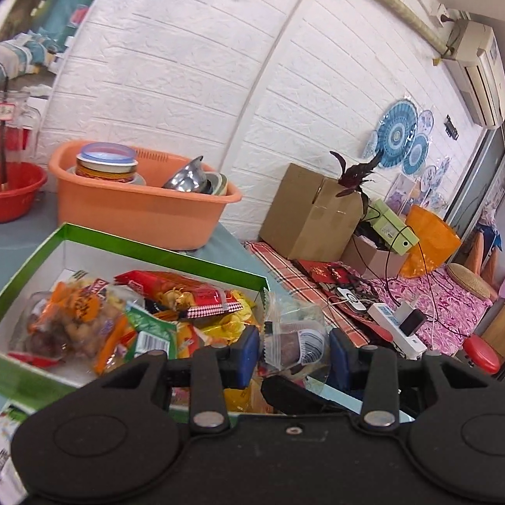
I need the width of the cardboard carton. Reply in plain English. The real-world width of the cardboard carton is close to 27.6 centimetres.
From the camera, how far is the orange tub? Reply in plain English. The distance from the camera to the orange tub is 34.8 centimetres.
